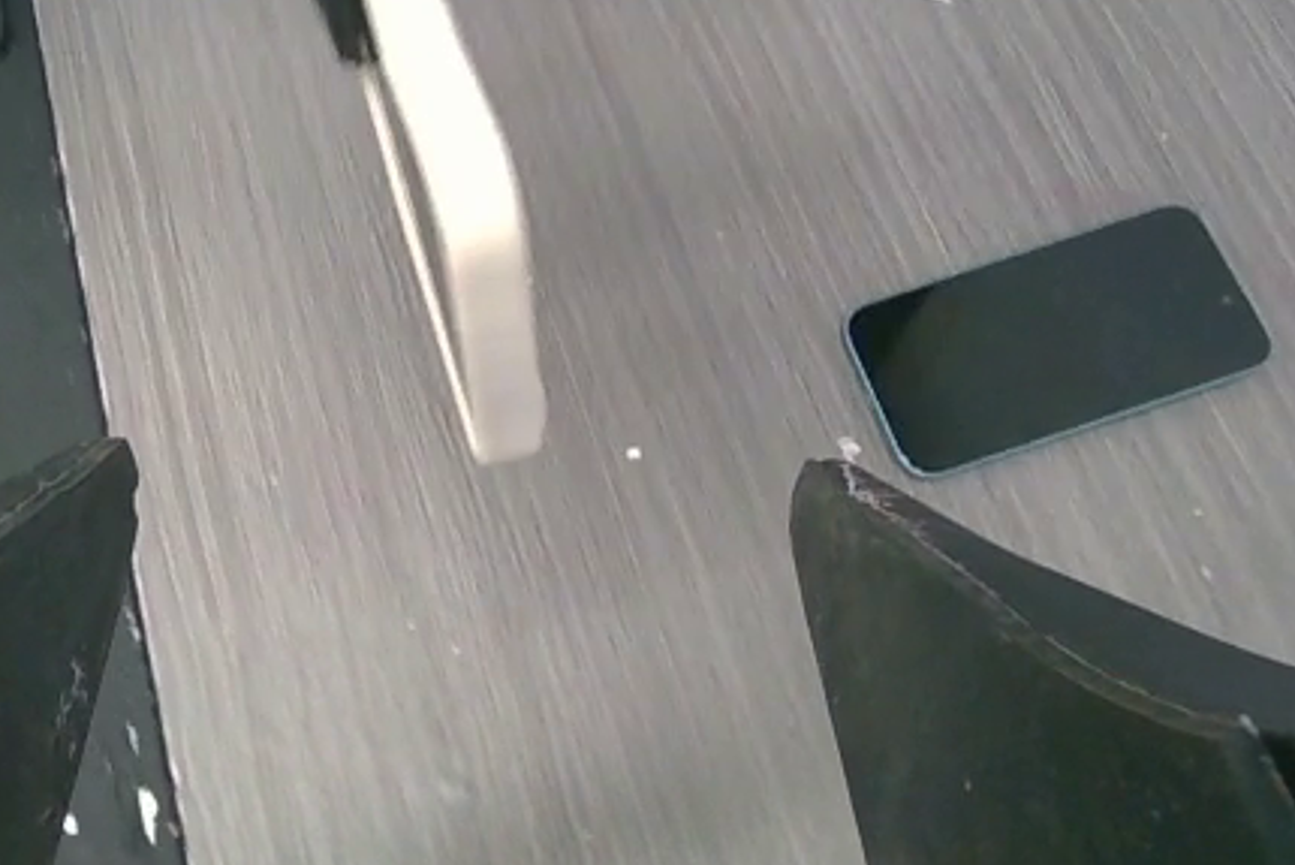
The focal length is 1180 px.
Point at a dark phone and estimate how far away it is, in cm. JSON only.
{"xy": [1001, 357], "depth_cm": 43.3}
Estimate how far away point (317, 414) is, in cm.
44.9
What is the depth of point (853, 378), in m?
0.44
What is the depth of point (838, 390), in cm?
43.9
